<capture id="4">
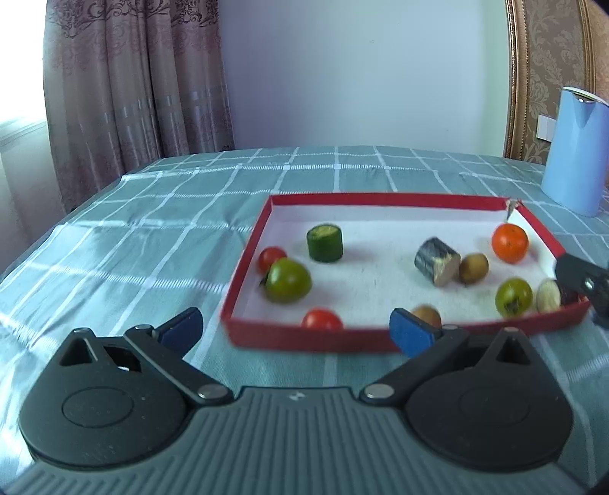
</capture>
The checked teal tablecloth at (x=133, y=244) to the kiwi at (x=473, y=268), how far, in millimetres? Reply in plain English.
Best guess: 374 millimetres.
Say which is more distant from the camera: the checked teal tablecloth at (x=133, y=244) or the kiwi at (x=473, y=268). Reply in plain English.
The more distant is the checked teal tablecloth.
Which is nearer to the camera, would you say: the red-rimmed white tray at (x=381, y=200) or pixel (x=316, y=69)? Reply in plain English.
The red-rimmed white tray at (x=381, y=200), by the look of it.
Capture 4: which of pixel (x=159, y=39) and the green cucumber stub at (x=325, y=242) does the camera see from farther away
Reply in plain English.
Pixel (x=159, y=39).
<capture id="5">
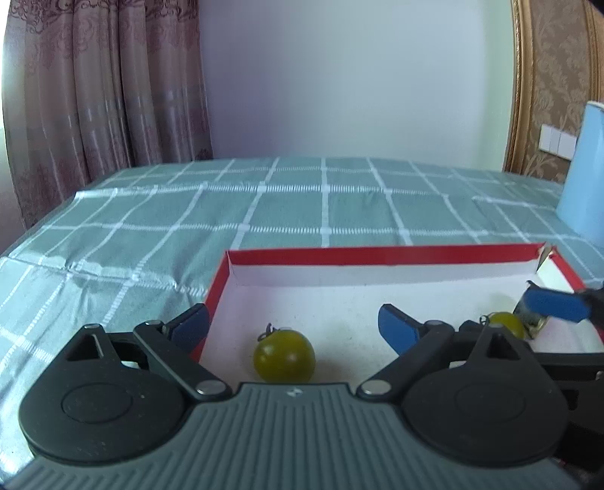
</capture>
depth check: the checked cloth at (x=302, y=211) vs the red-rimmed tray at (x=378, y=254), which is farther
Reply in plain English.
Looks like the checked cloth.
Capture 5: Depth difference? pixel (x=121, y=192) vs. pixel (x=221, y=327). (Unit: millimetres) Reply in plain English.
My estimate is 237 millimetres.
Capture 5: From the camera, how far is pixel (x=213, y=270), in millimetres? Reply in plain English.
Looks like 251 millimetres.
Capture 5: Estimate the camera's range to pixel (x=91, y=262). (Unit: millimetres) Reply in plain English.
Estimated at 258 millimetres.
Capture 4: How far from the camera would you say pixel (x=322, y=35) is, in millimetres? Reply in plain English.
929 millimetres, roughly.
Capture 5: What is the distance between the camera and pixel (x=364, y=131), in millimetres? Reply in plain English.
That's 983 millimetres.
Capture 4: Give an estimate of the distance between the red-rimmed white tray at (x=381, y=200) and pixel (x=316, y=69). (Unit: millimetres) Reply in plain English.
Best guess: 969 millimetres.
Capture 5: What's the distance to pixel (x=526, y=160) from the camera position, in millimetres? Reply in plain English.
Estimated at 692 millimetres.
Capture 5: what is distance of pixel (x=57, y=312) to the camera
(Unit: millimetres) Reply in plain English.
The camera is 191 millimetres from pixel (x=57, y=312).
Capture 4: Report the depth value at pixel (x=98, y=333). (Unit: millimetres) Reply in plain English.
It's roughly 194 millimetres from the lens.
